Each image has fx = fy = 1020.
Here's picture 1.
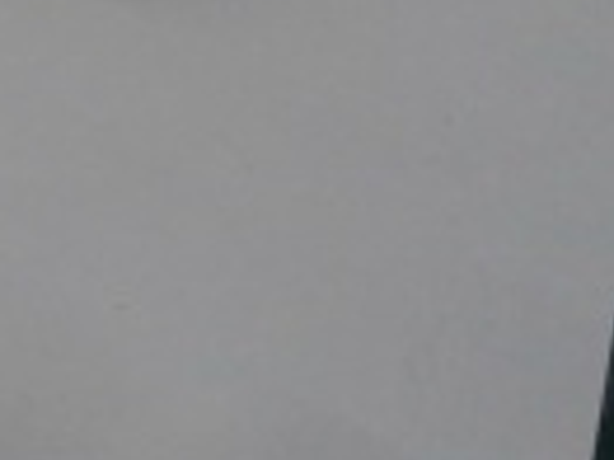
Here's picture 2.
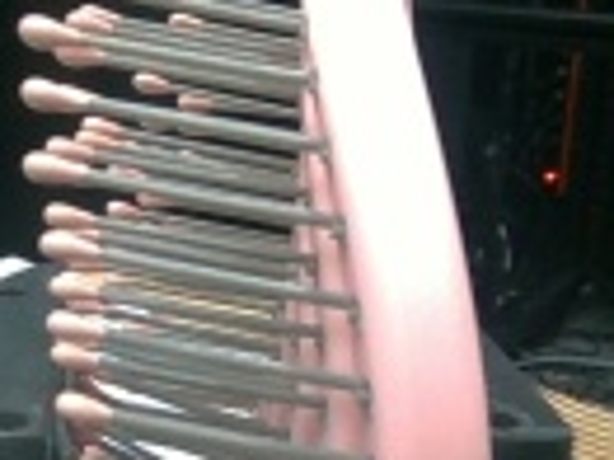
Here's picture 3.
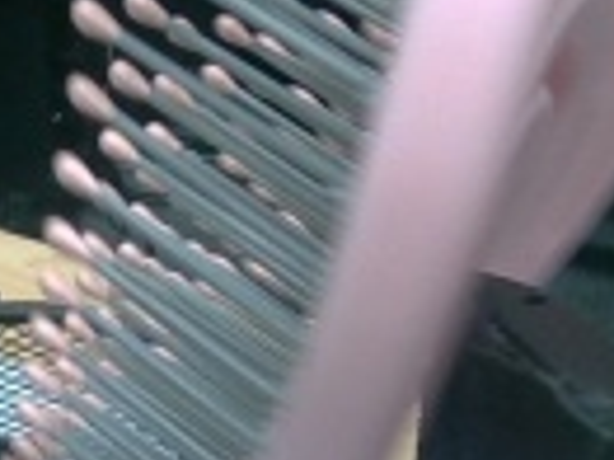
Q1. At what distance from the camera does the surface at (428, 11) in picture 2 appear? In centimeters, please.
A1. 122.7

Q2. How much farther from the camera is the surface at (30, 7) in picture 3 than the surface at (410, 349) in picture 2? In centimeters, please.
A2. 140.1

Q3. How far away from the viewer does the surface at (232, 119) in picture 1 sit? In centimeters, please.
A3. 21.3

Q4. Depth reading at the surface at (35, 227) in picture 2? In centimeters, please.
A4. 154.6

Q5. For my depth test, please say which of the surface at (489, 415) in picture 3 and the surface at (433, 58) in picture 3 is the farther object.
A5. surface at (489, 415) in picture 3

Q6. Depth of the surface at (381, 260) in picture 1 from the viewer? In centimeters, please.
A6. 19.5

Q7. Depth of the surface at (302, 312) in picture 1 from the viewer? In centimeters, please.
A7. 17.9

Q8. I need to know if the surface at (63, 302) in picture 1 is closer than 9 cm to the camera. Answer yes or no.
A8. No

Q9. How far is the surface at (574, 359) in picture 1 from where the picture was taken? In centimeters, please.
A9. 19.1

